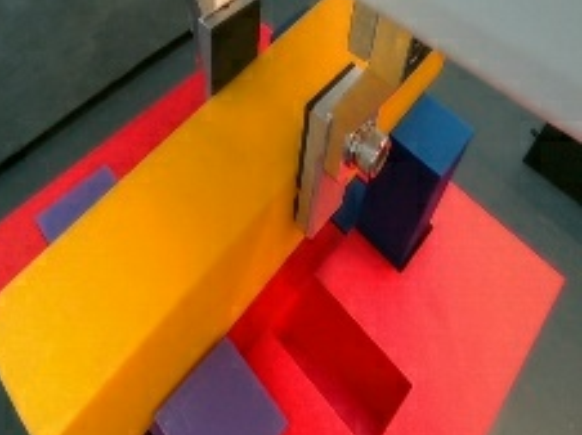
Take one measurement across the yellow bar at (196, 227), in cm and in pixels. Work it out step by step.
Real size ≈ 5.2 cm
Opposite edges: (130, 173), (264, 282)
Apparent size = √((264 − 130)² + (282 − 173)²) = 173 px
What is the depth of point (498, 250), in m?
0.220
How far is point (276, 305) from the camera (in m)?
0.216
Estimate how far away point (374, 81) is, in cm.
10.7
